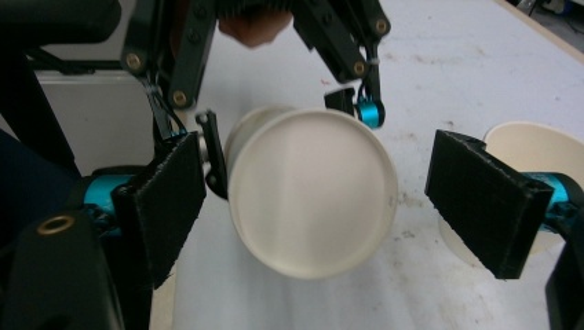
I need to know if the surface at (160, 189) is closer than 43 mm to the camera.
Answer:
no
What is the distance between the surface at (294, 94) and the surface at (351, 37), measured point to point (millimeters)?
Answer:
178 mm
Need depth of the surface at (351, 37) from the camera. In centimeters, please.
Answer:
14.1 cm
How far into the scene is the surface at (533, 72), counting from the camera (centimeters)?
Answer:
37.6 cm
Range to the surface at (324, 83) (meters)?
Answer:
0.332 m
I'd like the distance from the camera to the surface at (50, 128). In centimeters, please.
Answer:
40.5 cm
